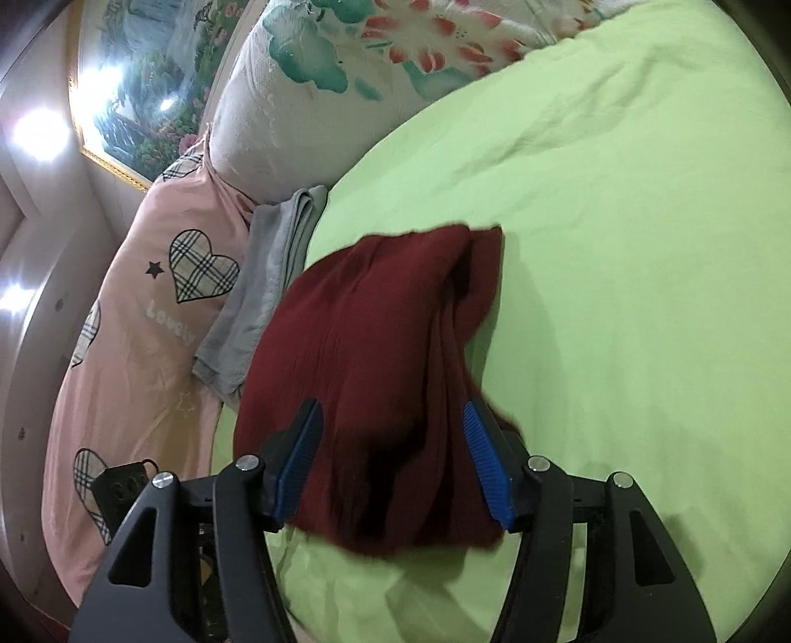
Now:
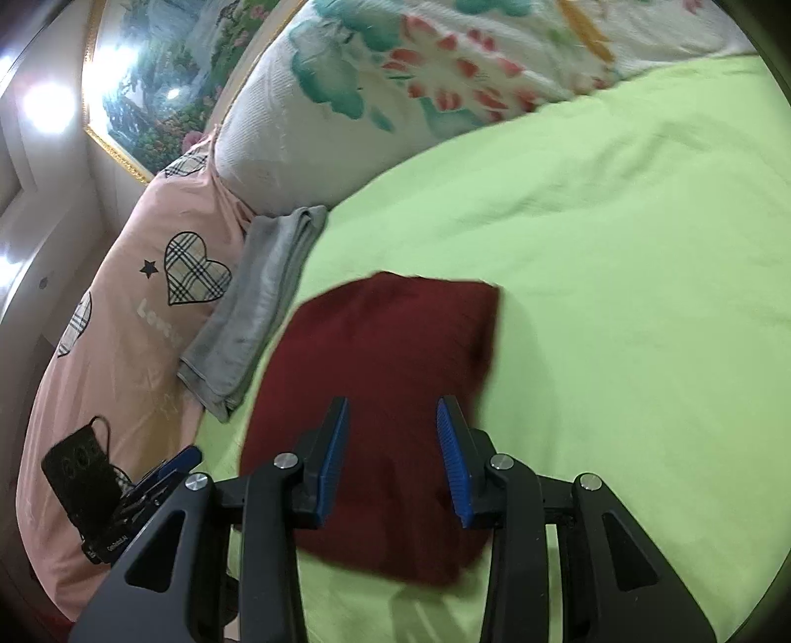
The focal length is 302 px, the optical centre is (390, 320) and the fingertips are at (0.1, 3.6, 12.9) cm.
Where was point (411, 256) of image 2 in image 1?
[409, 217]
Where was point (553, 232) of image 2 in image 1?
[553, 167]
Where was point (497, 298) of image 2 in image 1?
[500, 240]
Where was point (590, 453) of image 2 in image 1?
[598, 411]
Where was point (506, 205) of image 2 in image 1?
[501, 149]
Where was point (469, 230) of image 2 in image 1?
[466, 179]
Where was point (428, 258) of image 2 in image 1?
[426, 215]
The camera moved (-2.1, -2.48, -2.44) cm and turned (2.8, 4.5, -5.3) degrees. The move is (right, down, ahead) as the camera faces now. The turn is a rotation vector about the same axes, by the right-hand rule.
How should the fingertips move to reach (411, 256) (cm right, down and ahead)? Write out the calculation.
Same point in image 1: (409, 217)
Lens distortion: too large to triangulate
Depth by eye ~ 37.1 cm
Right of the camera = (x - centre x) * depth / focal length = (411 - 390) * 37.1 / 302 = 2.6 cm
Down from the camera = (y - centre y) * depth / focal length = (256 - 320) * 37.1 / 302 = -7.9 cm
From the fingertips = (right, down, depth) - fingertips = (2.6, -7.9, 37.1) - (0.1, 3.6, 12.9) = (2.5, -11.5, 24.2) cm
Is that point where the fingertips would close? no
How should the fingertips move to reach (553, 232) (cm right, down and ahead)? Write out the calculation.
Same point in image 1: (553, 167)
Lens distortion: too large to triangulate
Depth by eye ~ 25.1 cm
Right of the camera ~ 15.7 cm
Down from the camera ~ -8.5 cm
From the fingertips = (right, down, depth) - fingertips = (15.7, -8.5, 25.1) - (0.1, 3.6, 12.9) = (15.6, -12.1, 12.2) cm
Is that point where the fingertips would close? no
